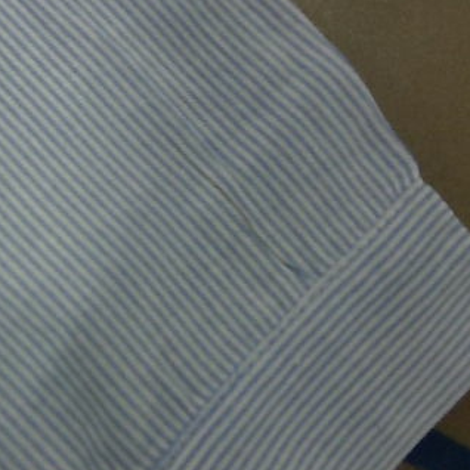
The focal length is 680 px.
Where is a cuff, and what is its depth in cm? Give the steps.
Pixel: (393, 336)
Opposite edges: (260, 345), (393, 466)
Apparent size = √((393 − 260)² + (466 − 345)²) = 180 px
Real size ≈ 4.0 cm
Distance = focal length × real size / apparent size = 680 × 4.0 / 180 = 15.1 cm
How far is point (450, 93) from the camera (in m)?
0.174
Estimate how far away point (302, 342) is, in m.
0.153
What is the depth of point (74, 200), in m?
0.155
